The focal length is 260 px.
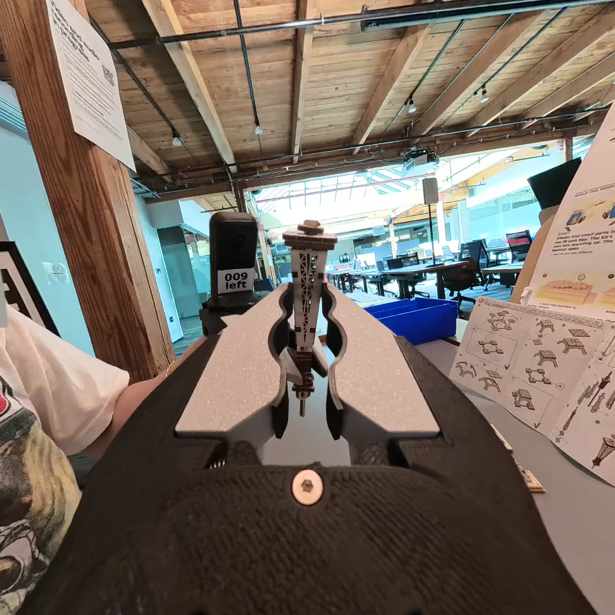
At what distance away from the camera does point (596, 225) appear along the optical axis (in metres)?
0.380

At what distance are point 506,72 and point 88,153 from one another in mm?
5813

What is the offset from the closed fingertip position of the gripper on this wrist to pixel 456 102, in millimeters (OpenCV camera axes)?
(2595, -3538, 4329)

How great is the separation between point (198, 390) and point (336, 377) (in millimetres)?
40

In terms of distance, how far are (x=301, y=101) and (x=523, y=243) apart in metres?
3.791

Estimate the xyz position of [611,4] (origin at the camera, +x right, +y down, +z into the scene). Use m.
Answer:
(3.485, -3.474, 2.954)

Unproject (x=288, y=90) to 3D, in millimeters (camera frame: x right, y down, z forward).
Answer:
(-256, -2963, 3528)

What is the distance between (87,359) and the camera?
403mm

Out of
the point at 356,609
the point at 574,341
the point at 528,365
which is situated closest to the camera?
the point at 356,609

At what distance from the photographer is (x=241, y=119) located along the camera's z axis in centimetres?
395.5

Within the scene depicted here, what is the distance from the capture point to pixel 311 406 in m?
0.517

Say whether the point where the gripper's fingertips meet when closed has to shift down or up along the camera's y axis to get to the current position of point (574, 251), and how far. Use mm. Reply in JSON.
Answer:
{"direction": "up", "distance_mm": 71}

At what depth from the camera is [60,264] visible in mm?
2961

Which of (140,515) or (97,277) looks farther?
(97,277)

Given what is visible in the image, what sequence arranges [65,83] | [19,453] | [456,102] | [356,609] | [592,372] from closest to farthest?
[356,609], [19,453], [592,372], [65,83], [456,102]

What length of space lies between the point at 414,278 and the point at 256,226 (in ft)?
12.837

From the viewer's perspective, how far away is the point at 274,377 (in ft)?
0.254

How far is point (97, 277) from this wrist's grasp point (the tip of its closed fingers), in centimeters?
93.7

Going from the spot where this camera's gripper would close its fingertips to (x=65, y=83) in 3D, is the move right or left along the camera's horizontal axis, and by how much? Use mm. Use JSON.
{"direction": "left", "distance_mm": 661}

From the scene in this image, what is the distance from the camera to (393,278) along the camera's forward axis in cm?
426.3

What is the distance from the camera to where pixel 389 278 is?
14.531ft

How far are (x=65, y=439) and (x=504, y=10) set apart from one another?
162.52 inches

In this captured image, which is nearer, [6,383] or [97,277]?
[6,383]

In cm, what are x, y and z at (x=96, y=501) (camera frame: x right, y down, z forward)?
(-4.2, 3.8, 5.1)

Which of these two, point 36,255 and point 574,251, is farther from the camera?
point 36,255

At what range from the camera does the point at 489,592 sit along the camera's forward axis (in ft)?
0.126

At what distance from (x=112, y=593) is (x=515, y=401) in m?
0.503
